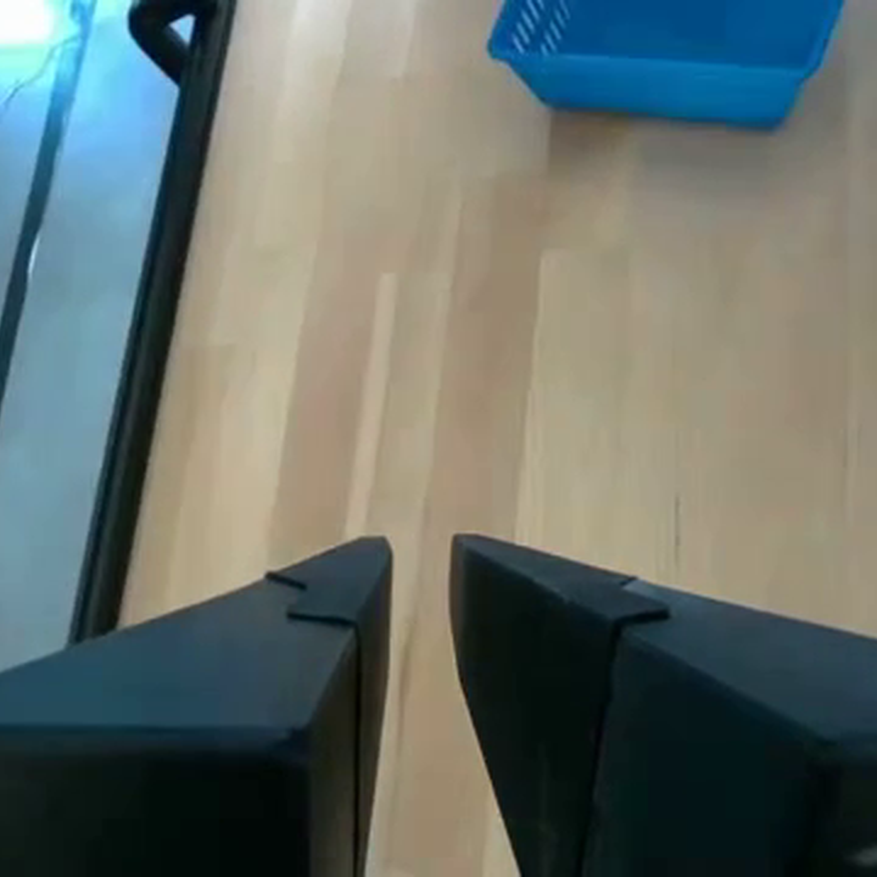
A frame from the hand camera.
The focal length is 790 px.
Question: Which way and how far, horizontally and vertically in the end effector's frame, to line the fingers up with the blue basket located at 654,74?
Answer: right: 136 millimeters / up: 96 millimeters

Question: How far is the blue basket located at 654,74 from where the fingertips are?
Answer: 358 millimeters

